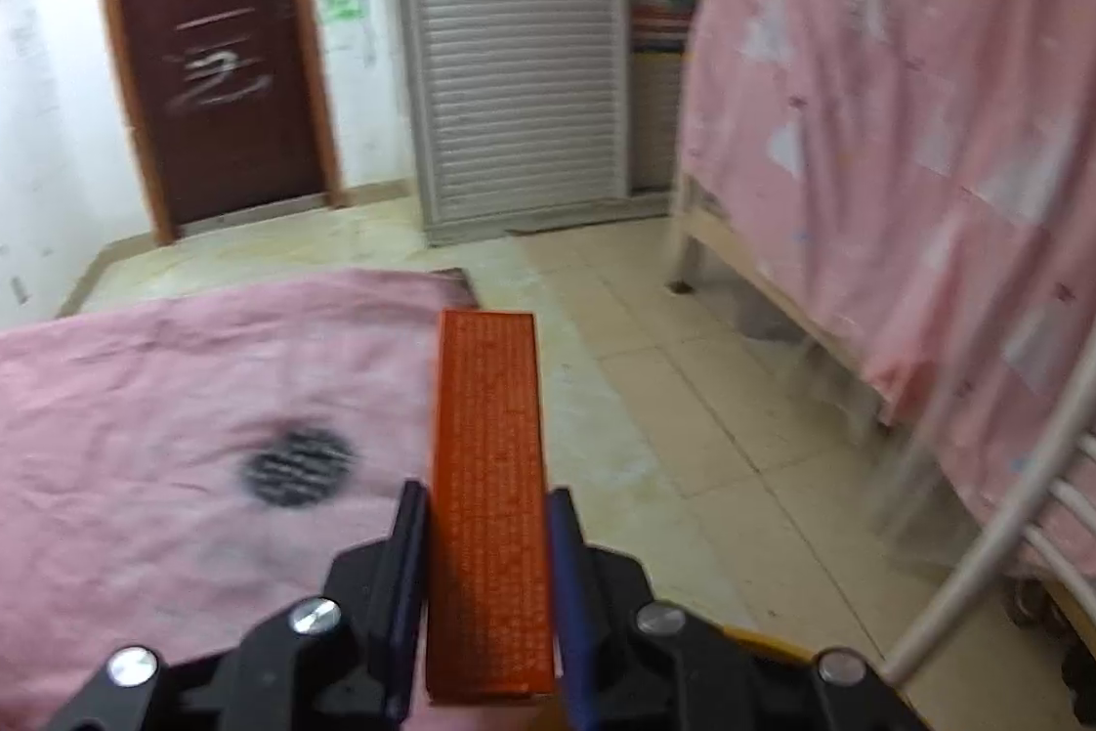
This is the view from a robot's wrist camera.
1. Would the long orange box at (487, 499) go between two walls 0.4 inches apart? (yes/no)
no
